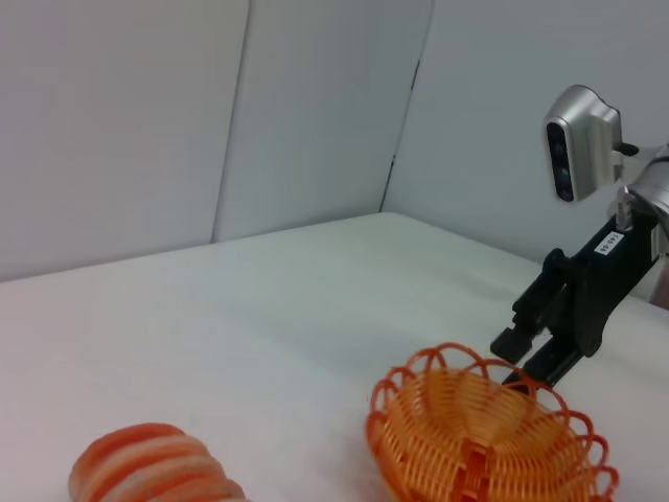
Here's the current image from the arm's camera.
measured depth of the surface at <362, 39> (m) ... 0.733
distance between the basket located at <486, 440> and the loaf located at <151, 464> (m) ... 0.202
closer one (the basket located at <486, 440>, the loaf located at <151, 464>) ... loaf
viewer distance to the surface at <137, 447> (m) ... 0.257
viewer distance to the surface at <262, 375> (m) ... 0.415
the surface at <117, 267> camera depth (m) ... 0.522
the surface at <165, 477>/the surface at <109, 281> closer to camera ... surface at <165, 477>
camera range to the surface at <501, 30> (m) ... 0.832
